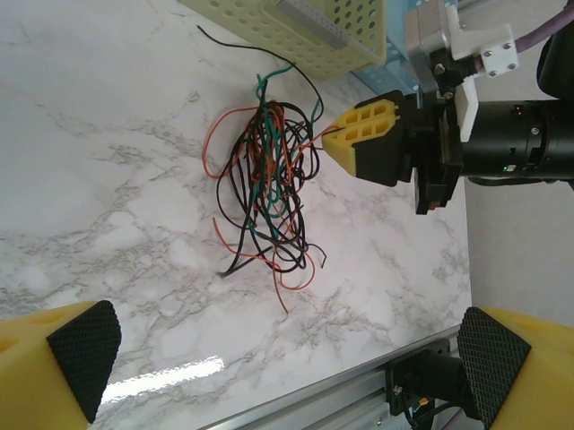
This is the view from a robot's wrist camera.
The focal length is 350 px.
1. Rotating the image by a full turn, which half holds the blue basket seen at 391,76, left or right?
Right.
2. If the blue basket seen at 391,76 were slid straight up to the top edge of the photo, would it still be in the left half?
No.
